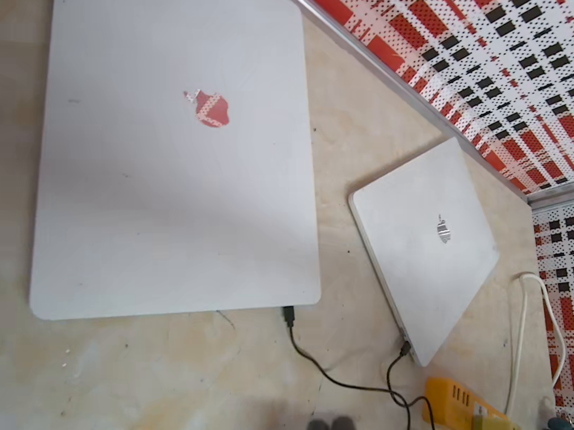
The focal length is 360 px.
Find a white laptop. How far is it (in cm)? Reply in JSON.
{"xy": [175, 209], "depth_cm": 26.0}
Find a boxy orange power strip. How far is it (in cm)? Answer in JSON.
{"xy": [476, 423], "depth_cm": 42.9}
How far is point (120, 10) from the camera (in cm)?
26.1
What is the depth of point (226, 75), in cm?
31.2
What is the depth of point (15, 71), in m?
0.22
